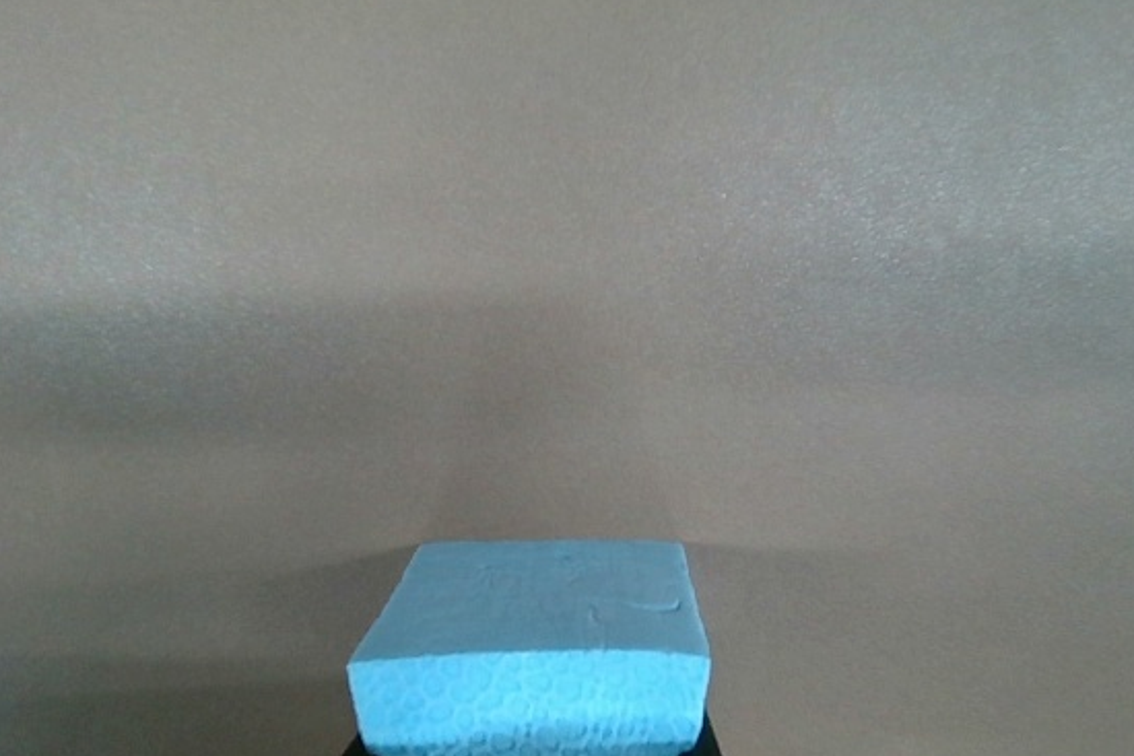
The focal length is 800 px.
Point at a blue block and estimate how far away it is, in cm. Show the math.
Pixel: (530, 674)
Edge pixels: (363, 736), (695, 736)
Span in pixels = 695 - 363 = 332 px
Real span ≈ 5.4 cm
Distance from the camera = focal length · real span / span in pixels = 800 · 5.4 / 332 = 13.0 cm
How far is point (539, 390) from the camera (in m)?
0.18
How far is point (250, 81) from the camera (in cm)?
16.5
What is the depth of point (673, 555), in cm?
17.2
